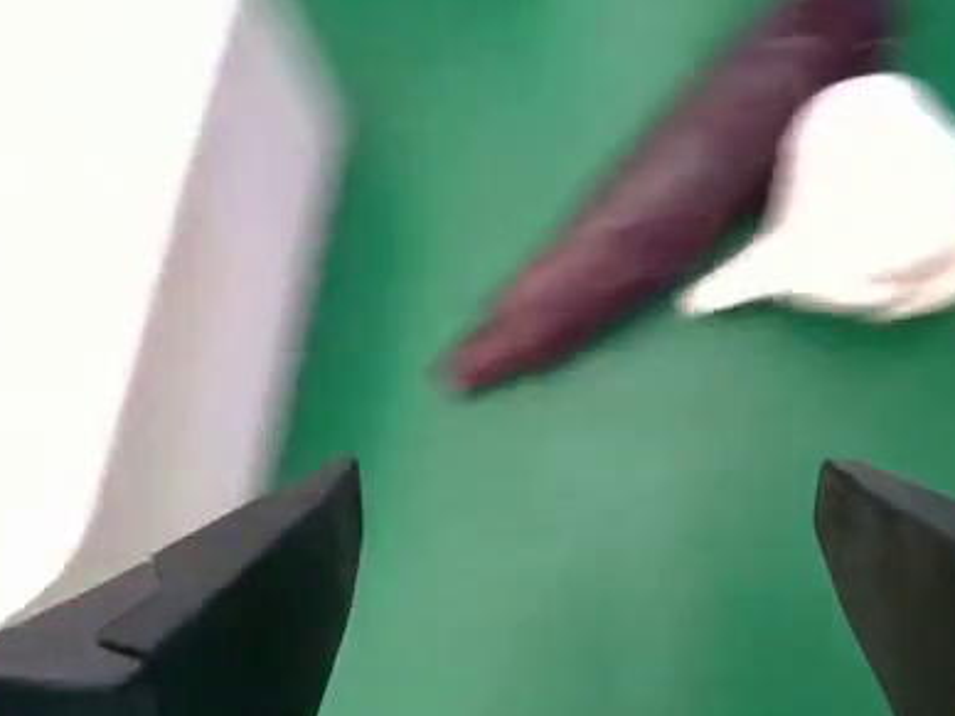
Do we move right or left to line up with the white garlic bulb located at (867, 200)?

right

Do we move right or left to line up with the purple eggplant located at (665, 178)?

right

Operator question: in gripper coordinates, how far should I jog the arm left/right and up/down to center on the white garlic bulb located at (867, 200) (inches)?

2.7 right, then 1.2 up

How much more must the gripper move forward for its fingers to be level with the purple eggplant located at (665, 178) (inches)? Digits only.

4.8

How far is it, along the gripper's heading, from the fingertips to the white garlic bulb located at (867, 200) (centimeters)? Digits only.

9.0

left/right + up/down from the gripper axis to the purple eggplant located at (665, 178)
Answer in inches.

1.1 right, then 1.2 up

